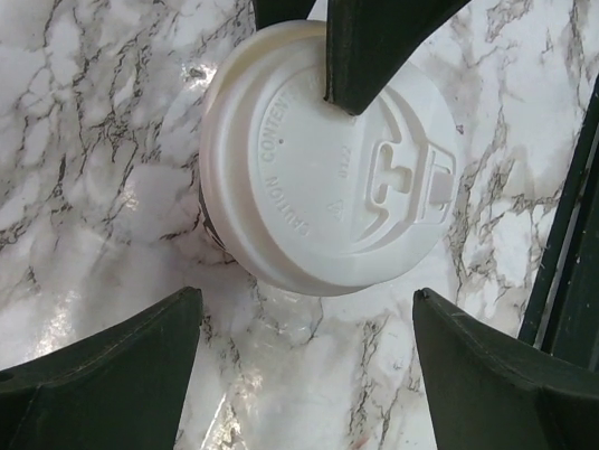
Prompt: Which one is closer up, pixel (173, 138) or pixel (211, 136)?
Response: pixel (211, 136)

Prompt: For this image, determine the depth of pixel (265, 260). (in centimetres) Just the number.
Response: 13.0

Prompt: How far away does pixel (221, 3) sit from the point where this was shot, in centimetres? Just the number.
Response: 26.0

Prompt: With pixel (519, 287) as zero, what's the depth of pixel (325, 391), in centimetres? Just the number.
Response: -6.2

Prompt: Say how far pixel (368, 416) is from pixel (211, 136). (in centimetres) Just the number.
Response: 20.1

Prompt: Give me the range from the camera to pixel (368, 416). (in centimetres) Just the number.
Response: 25.6

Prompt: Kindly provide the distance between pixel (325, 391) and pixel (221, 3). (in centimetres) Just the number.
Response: 23.2

